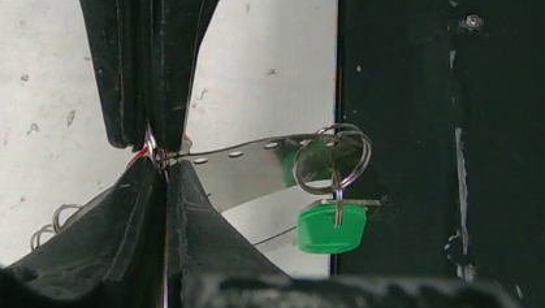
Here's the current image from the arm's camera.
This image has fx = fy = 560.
**how far is the point at column 488, row 194 from the point at column 128, row 107 in real life
Report lengths in millimeters.**
244

**Estimate how far from the lens the point at column 399, row 104 is. Report lengths in millimeters.**
339

**Checking: how far is the point at column 35, row 154 from the point at column 50, row 177? Report lengths in millimeters.**
18

**In this picture, how far from the camera is the point at column 50, row 177? Report lengths in millimeters.**
315

**The point at column 488, row 194 vs the point at column 128, row 107, which is nearer the lens?**
point at column 128, row 107

**Depth of the point at column 1, row 105 from the viewer? Report lengths in millimeters.**
331

**Please determine whether the point at column 35, row 154 is closer to the camera than the point at column 204, row 224. (Y/N)**
N.

